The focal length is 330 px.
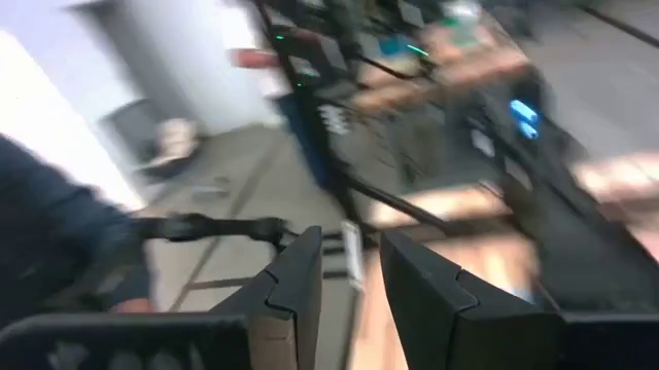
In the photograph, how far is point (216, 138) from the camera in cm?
514.5

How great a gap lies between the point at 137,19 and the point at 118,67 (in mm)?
685

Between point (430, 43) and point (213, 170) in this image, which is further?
point (213, 170)

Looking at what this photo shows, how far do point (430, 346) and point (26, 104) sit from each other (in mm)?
4183

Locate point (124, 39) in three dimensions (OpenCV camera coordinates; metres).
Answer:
(-2.528, -1.795, 4.117)

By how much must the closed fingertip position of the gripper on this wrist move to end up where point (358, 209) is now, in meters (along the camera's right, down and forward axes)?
(0.063, 0.042, 0.695)

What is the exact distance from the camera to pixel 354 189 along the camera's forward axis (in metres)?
0.754

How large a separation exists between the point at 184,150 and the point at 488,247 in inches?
145.31

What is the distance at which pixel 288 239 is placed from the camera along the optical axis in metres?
0.926

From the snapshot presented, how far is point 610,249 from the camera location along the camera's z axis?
0.224 m

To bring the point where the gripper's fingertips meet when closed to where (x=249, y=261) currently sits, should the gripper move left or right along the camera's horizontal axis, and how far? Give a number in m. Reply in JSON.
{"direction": "left", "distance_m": 0.564}

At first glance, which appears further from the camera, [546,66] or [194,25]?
[194,25]

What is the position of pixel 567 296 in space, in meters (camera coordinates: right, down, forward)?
(0.156, 0.073, 0.215)

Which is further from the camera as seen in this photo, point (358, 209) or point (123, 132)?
point (123, 132)

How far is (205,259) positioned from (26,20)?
301.4 centimetres

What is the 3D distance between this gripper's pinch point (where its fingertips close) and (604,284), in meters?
0.199

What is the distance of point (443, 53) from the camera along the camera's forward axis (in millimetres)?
1847

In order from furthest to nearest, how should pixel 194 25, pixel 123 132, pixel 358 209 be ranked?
1. pixel 194 25
2. pixel 123 132
3. pixel 358 209

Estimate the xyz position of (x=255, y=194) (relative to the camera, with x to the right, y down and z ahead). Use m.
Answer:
(-0.696, 0.104, 3.246)

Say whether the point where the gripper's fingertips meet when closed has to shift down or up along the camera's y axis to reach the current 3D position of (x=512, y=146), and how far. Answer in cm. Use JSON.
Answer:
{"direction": "up", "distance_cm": 6.0}

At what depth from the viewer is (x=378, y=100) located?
1717 mm

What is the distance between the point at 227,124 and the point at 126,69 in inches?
55.19

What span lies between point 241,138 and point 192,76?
3.404 feet

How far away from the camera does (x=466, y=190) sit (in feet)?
2.975

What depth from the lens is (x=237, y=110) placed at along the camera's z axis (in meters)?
4.733

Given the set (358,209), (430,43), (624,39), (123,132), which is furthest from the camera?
(123,132)

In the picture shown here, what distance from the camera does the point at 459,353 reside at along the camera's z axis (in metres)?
0.060
